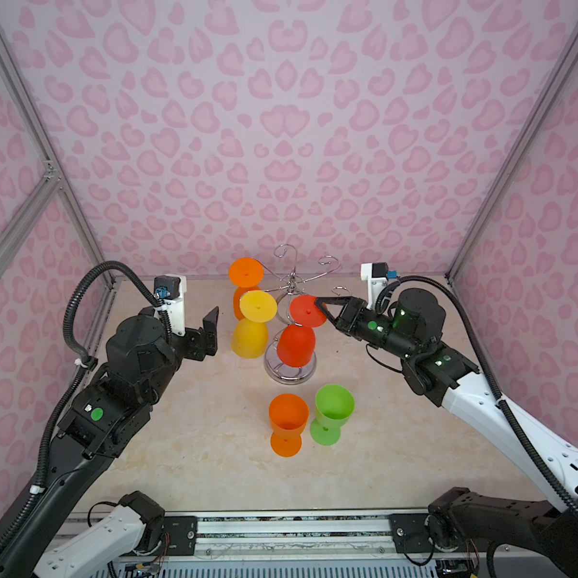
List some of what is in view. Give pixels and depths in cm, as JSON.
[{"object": "green plastic wine glass", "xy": [334, 403], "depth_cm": 82.4}, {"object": "chrome wire wine glass rack", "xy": [283, 288], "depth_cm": 76.6}]
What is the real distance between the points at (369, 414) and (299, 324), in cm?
40.0
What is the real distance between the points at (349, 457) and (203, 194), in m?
0.797
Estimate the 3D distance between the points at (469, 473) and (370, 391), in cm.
27.9
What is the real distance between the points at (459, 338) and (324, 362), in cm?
41.7
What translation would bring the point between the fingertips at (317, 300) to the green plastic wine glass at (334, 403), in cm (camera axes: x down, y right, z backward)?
23.2, 5.7, -11.3
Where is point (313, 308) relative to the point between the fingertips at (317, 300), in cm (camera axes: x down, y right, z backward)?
1.4, -0.9, 0.8
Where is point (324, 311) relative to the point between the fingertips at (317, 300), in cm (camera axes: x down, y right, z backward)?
2.2, 1.0, 2.3
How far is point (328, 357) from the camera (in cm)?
102.9
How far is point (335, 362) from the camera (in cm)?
102.3
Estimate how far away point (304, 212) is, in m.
1.079
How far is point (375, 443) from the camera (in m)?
0.878
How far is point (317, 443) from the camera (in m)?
0.875
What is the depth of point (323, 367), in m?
1.010
